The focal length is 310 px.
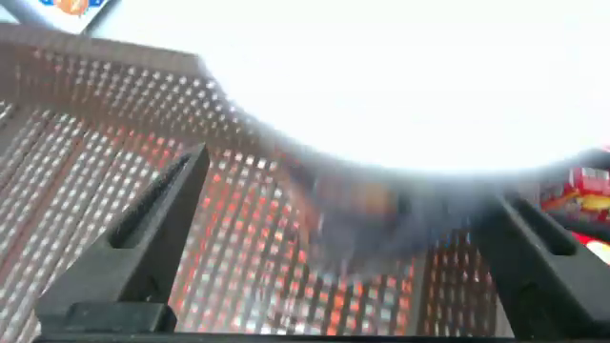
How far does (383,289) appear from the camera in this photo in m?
0.24

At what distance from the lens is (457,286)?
20.0 centimetres

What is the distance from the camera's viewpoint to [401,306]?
23.2 centimetres

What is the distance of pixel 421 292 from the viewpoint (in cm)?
23.3

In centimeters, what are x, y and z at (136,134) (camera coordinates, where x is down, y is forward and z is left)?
(-4.0, 30.3, 16.4)

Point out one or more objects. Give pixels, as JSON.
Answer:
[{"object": "can", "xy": [372, 214]}]

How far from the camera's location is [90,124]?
312 mm

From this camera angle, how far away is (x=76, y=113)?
12.18 inches

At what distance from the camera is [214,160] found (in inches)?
11.38

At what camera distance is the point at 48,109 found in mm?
315
